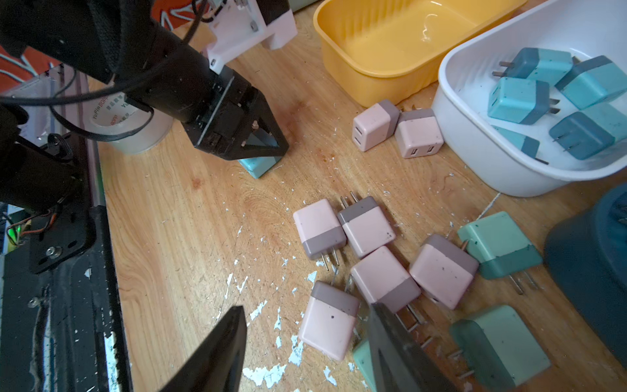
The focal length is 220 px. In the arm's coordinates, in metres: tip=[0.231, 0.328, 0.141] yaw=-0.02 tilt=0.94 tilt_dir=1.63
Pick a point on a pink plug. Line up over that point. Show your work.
Pink plug: at (328, 329)
Spot straight below the gripper: (320, 314)
Offset right in the image ≈ 0.006 m
Offset up in the image ≈ -0.011 m
Image right, in the arm's axes = (cos(yaw), sin(yaw)) = (cos(-0.02), sin(-0.02)) = (1.000, -0.020)
Image up, in the arm's axes = (-sin(yaw), cos(yaw)) = (0.020, 1.000)
Move = offset right · image right + offset up · image up = 0.006 · (1.000, -0.020) + (-0.011) · (0.020, 1.000) = (0.006, -0.011) m
Target = tip + move = (0.231, 0.328) + (0.006, -0.011) = (0.237, 0.317) m
Distance to move = √(0.006² + (-0.011)²) = 0.013 m
Lined up to begin with (within 0.02 m)? 0.013 < 0.02, so yes
